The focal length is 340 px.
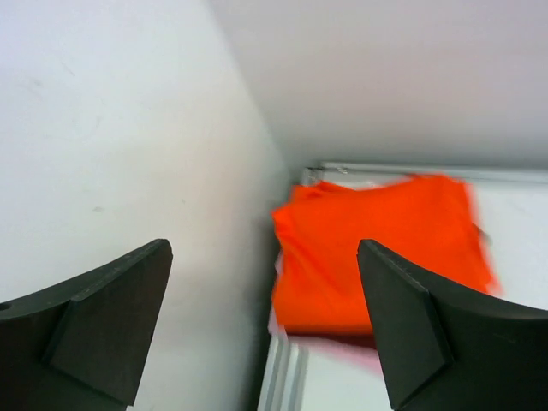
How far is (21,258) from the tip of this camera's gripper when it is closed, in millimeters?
183

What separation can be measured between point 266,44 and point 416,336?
1.285 feet

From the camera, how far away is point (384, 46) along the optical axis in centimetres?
36.6

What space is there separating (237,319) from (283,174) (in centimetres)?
27.3

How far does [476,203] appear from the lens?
18.32 inches

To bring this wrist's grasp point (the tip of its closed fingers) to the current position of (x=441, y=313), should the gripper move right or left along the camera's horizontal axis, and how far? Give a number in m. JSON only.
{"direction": "right", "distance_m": 0.044}

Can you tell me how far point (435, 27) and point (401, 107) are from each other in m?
0.12

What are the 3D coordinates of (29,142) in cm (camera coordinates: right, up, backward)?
(-16.6, 4.5, -22.3)

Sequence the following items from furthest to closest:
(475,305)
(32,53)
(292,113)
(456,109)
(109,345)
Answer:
(292,113) > (456,109) > (32,53) > (109,345) > (475,305)

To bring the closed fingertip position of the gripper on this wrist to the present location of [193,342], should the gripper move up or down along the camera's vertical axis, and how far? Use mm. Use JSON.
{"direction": "down", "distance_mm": 149}

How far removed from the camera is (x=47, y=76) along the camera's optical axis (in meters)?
0.23

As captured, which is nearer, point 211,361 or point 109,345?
point 109,345

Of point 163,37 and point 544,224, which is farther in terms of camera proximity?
point 544,224

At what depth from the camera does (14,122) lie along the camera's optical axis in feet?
0.70

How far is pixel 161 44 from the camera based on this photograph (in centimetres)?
31.9

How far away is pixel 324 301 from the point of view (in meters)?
0.44

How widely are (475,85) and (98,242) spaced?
1.418 feet

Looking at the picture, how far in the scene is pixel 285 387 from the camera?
0.44 meters

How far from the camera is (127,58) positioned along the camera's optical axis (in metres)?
0.29

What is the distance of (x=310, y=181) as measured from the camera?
578 mm

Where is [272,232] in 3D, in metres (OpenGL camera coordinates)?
(-0.004, -0.042, -0.597)

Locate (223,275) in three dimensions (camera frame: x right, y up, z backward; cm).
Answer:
(-7.1, -9.2, -45.9)

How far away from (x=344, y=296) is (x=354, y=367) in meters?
0.09

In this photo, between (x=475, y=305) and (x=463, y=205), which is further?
(x=463, y=205)

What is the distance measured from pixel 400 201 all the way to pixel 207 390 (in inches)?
14.26

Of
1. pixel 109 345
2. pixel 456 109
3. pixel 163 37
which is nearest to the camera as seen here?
pixel 109 345

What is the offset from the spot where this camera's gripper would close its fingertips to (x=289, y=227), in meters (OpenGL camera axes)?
(0.028, -0.011, -0.345)
